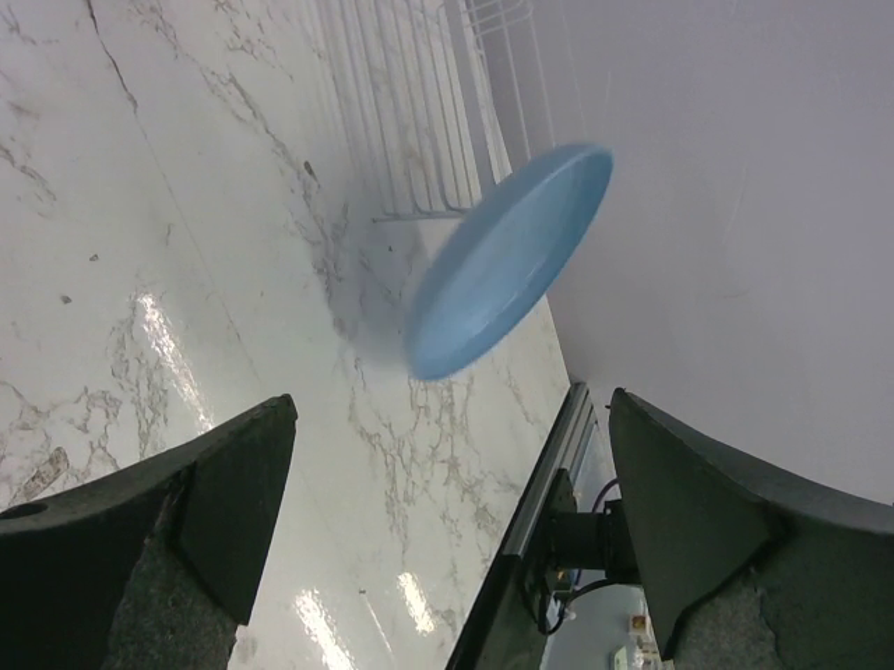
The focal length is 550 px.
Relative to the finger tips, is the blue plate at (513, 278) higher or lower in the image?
In the image, the blue plate at (513, 278) appears higher than the finger tips.

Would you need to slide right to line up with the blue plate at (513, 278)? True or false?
True

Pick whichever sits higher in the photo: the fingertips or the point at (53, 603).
In the photo, the fingertips appear higher than the point at (53, 603).

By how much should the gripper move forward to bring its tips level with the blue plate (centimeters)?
Looks like 20.1 centimeters.

